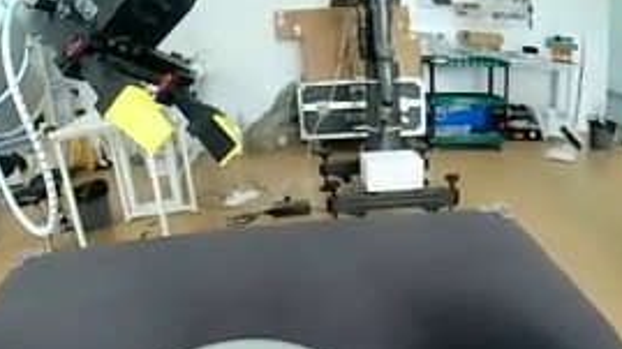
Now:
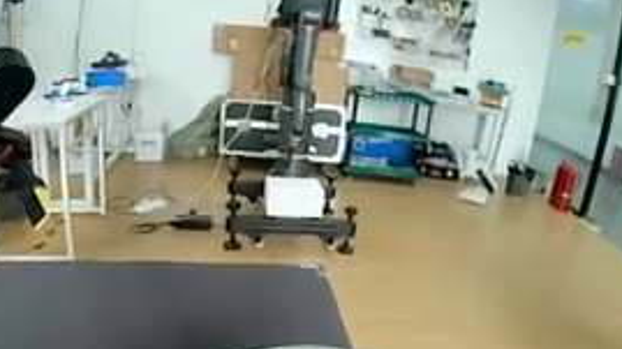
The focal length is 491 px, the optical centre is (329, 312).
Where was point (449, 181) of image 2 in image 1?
[533, 142]
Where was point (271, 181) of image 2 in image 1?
[367, 157]
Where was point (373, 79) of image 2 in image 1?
[443, 48]
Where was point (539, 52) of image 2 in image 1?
[599, 1]
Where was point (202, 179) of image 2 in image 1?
[290, 166]
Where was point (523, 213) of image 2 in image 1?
[610, 167]
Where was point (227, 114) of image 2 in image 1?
[304, 99]
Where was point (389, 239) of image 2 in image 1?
[491, 204]
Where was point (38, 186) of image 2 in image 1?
[216, 116]
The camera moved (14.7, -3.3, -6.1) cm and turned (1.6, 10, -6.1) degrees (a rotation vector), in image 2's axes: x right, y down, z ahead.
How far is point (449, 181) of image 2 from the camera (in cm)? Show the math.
Match in image 1: (533, 142)
Lens distortion: too large to triangulate
Estimated depth ≈ 402.8 cm
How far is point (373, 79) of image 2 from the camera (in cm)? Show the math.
Match in image 1: (443, 48)
Lens distortion: too large to triangulate
Estimated depth ≈ 381.7 cm
